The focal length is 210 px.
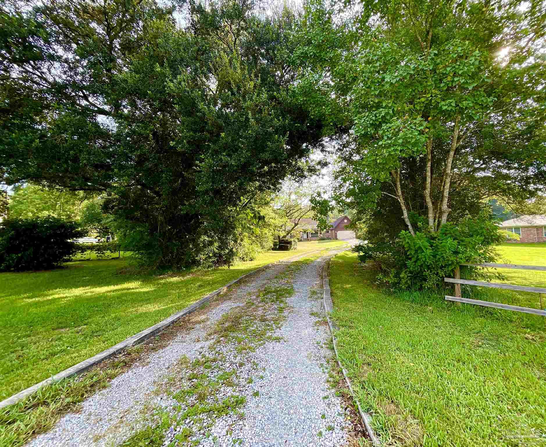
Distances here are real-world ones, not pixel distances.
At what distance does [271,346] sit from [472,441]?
2.58 metres

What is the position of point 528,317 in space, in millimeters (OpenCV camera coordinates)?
(5141, 1897, 4133)

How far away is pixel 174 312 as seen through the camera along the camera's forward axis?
17.1ft

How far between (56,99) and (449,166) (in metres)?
12.7

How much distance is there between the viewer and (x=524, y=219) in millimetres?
9453

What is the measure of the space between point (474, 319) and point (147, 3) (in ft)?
44.7

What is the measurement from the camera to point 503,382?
242cm

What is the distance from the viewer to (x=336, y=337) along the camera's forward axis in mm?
3627

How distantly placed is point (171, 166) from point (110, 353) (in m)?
6.29

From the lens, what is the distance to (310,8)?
6.04m

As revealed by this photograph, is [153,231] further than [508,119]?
Yes

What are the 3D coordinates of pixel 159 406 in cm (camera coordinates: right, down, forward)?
(-131, 212, 237)

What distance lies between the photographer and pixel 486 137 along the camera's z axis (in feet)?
18.6

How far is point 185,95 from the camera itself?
622 centimetres

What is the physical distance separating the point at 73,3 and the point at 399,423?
13.1 metres

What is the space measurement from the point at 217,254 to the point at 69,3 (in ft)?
36.5

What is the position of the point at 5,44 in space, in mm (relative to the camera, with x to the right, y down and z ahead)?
(-8010, -5338, 6152)

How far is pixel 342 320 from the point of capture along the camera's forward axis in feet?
14.3

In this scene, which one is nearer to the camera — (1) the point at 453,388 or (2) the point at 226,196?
(1) the point at 453,388

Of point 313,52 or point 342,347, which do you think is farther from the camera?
point 313,52

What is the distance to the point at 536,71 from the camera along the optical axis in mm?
4531

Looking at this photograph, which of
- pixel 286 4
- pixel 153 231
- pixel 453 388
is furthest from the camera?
pixel 153 231

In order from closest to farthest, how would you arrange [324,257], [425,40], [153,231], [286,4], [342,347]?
[342,347]
[425,40]
[286,4]
[153,231]
[324,257]
